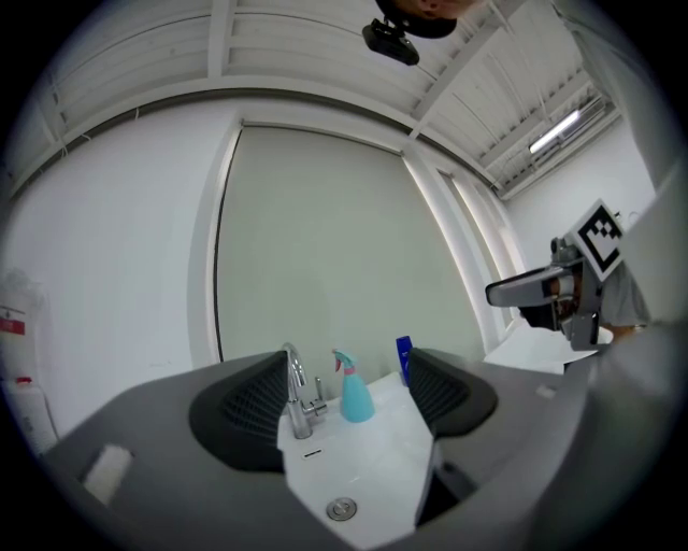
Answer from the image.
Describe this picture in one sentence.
A wide-angle view between two gripper fingers shows a white sink with a chrome faucet, a spray bottle and a blue item beside it, in front of a large covered window in a white room.

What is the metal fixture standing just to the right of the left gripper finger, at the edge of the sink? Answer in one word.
Faucet

Give the depth of pixel (432, 189) relative to the camera. (in cm) Roughly is fine.
124 centimeters

Pixel (287, 139) or the teal spray bottle at (354, 394), farther from camera?
pixel (287, 139)

